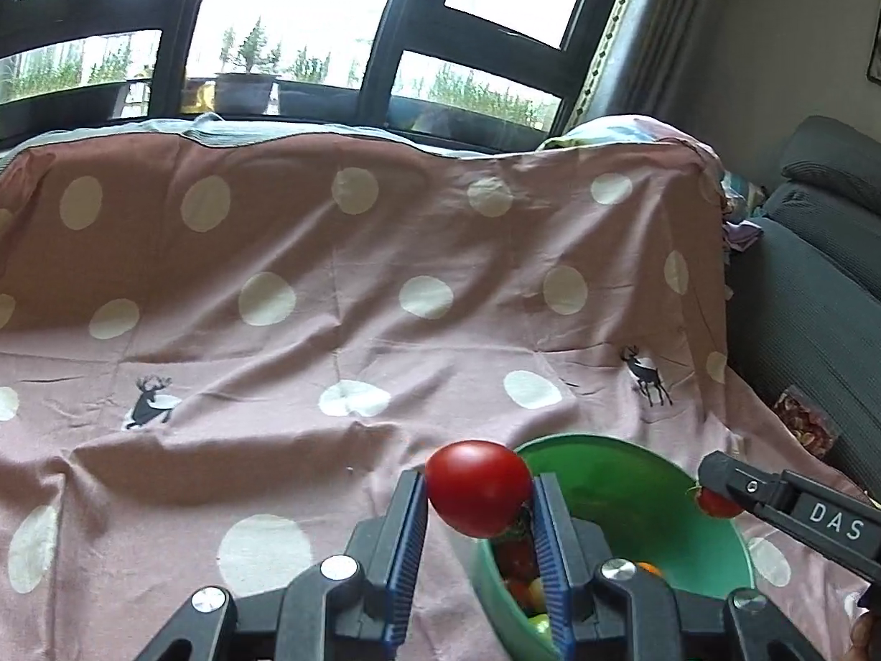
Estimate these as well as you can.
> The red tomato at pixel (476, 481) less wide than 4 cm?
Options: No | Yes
Yes
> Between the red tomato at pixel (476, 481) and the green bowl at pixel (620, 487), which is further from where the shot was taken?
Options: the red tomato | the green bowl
the green bowl
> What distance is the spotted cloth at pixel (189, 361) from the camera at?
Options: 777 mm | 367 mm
367 mm
